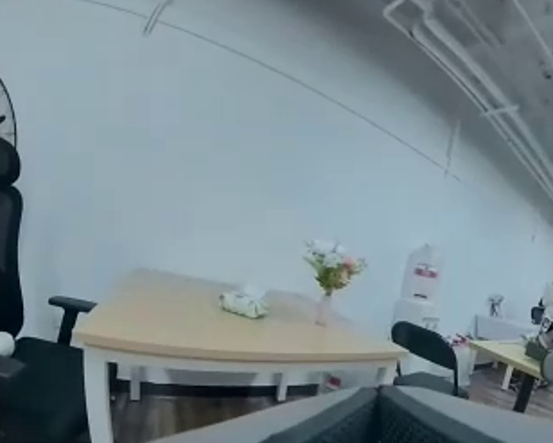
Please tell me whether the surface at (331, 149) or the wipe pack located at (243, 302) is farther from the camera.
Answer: the surface at (331, 149)
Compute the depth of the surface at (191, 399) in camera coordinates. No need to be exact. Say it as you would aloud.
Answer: one hundred fifty-one centimetres
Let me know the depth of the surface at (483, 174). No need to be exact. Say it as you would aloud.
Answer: two hundred forty-four centimetres
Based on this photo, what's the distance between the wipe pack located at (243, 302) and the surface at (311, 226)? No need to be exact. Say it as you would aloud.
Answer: ninety-three centimetres
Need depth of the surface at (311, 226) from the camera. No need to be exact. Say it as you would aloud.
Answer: one hundred eighty-two centimetres
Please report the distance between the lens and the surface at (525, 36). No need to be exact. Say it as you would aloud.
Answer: one hundred seventy-eight centimetres
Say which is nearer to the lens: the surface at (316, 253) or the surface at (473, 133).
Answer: the surface at (316, 253)
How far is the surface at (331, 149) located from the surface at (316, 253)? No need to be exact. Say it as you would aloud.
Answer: one hundred eight centimetres
